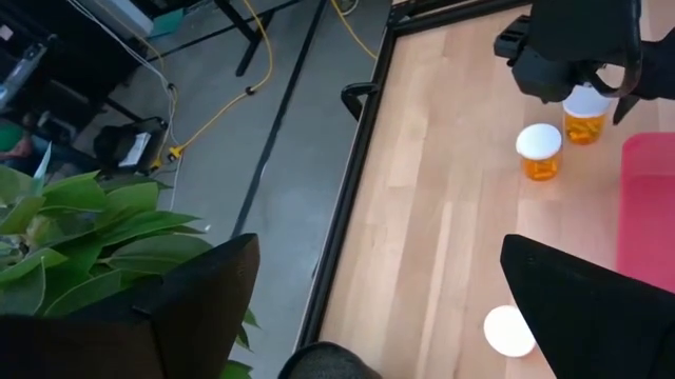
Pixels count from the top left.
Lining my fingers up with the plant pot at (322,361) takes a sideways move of 0.03 m to the left.
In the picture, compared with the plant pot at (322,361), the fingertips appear higher.
